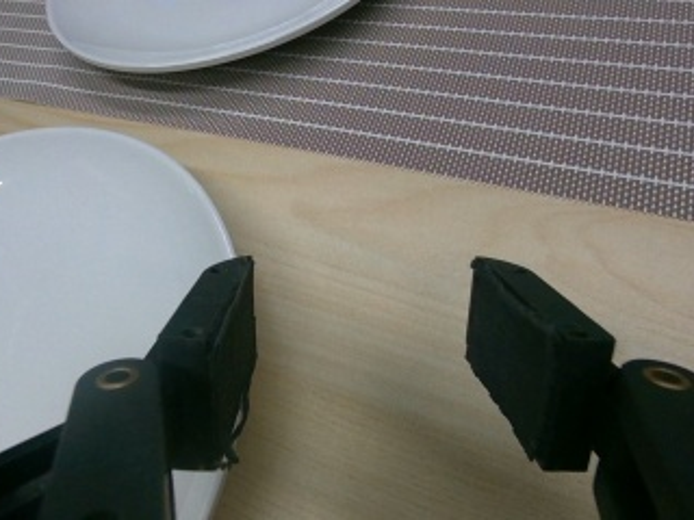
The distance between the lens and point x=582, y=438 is 0.07 m.
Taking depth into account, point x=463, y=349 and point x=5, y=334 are 0.16 m apart.
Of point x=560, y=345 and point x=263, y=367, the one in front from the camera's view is point x=560, y=345.
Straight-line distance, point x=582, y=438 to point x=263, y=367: 0.09 m.
